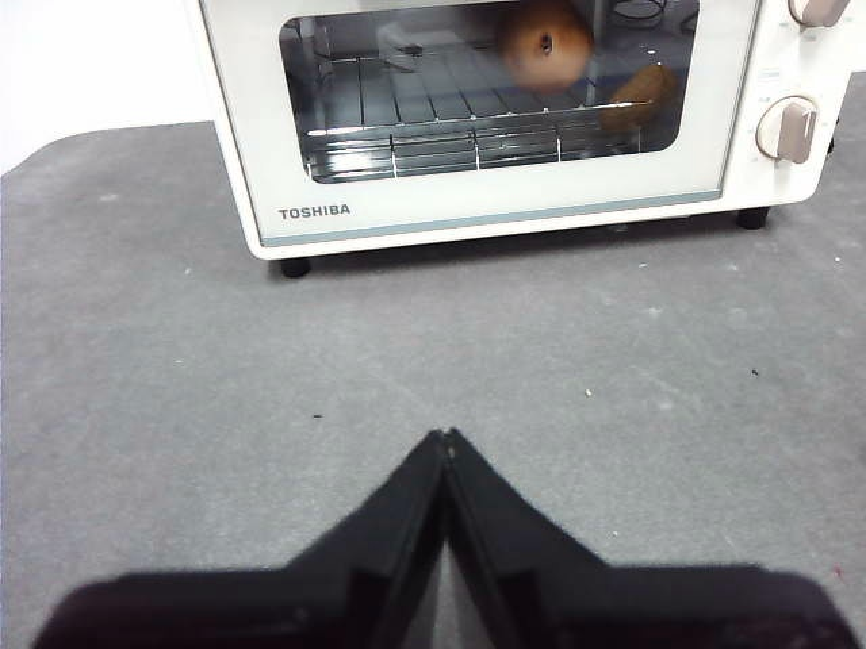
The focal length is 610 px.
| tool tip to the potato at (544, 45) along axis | 11 in |
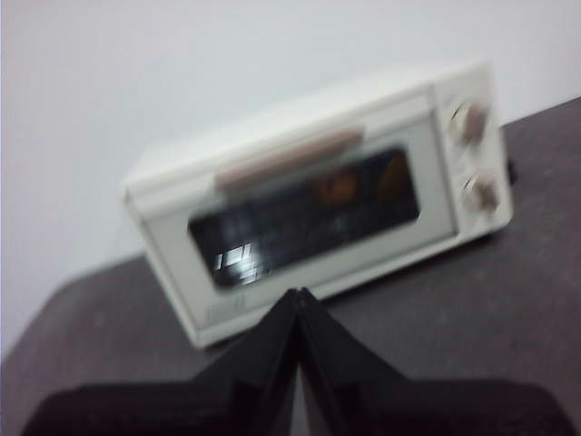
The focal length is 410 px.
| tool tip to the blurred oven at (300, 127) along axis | 10 in |
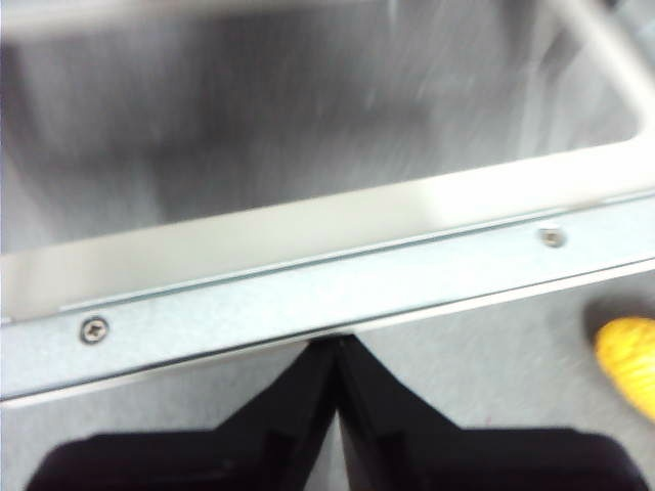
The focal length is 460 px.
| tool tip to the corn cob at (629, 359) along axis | 4 in |
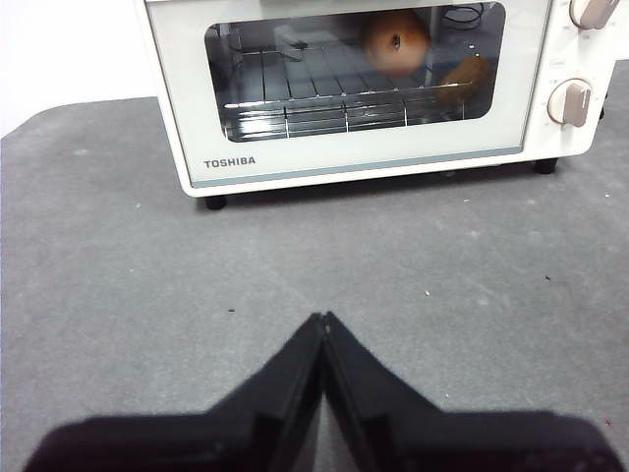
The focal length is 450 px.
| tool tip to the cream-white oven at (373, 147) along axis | 11 in |
